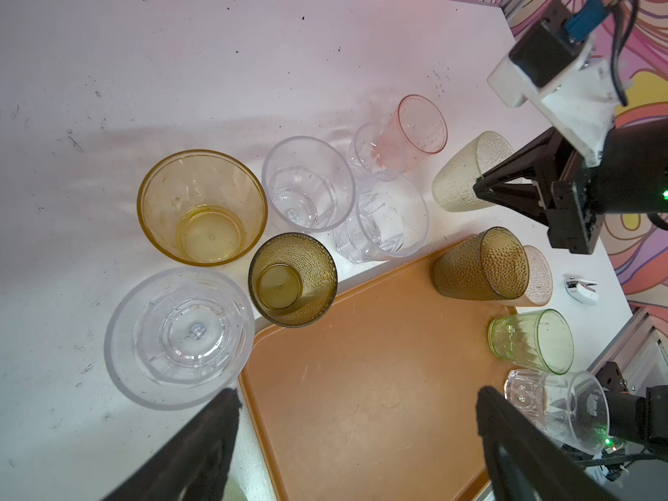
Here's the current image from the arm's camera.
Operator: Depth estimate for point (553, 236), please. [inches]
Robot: ~8.0 inches
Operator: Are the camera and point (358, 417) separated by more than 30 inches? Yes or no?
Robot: no
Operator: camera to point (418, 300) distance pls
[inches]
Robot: ~14.2 inches
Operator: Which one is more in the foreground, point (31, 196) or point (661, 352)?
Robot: point (31, 196)
